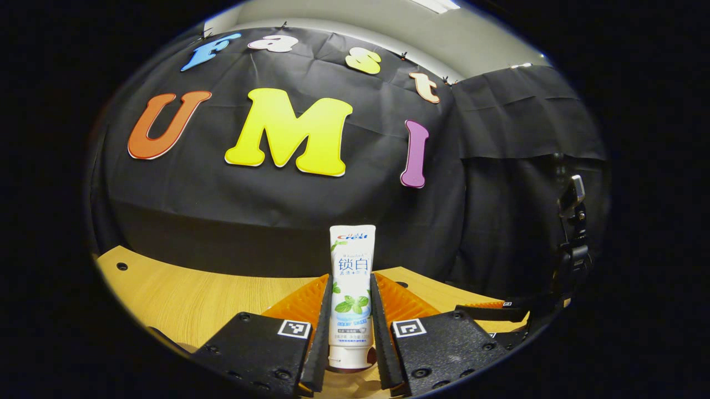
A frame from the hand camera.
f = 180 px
| more distant of pixel (388, 179) / pixel (471, 105) | pixel (471, 105) |
| pixel (256, 155) observed depth | 39.6 centimeters |
| 3D dist pixel (471, 105) to pixel (231, 93) | 116.6 centimeters |
| far object pixel (453, 212) vs pixel (231, 93) | pixel (453, 212) |
| farthest of pixel (260, 106) and pixel (437, 96) | pixel (437, 96) |
| distance between pixel (388, 179) and pixel (256, 155) | 42.4 centimeters |
